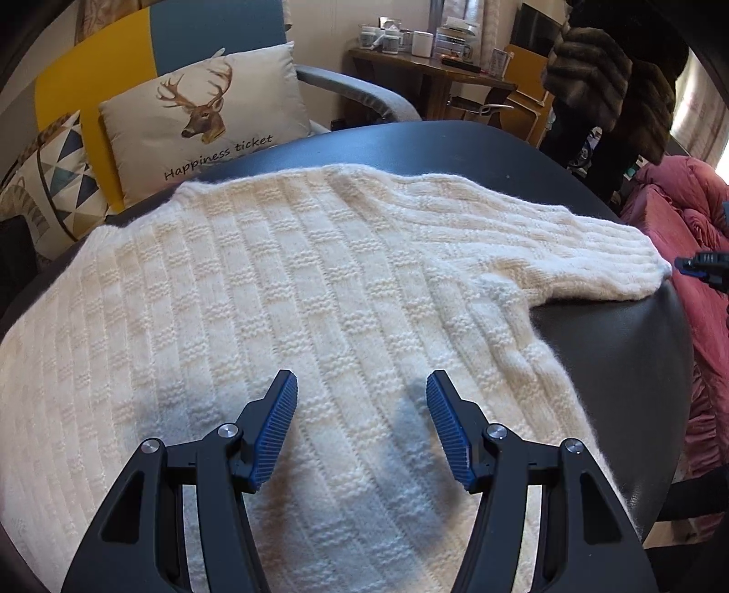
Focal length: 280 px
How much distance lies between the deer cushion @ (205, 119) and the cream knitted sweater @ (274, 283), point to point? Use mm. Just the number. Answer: 534
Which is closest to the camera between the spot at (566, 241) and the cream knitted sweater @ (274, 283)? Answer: cream knitted sweater @ (274, 283)
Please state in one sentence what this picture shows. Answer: The picture shows a cream knitted sweater spread out on a dark surface, with the two black and blue jaws of a gripper in the foreground.
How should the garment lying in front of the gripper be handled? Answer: Gently, without snagging or stretching the knit.
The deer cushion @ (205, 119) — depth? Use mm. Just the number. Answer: 420
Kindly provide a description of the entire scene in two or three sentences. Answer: A cream knitted sweater lies on a dark surface in an indoor room, with a pair of black gripper jaws with blue inner pads positioned above it. Behind it are a yellow, blue and grey seat back and cushions, one of which bears a deer and the words "Happiness ticket". Further back are a cluttered wooden desk, dark brown furry material and, on the right, pink fabric.
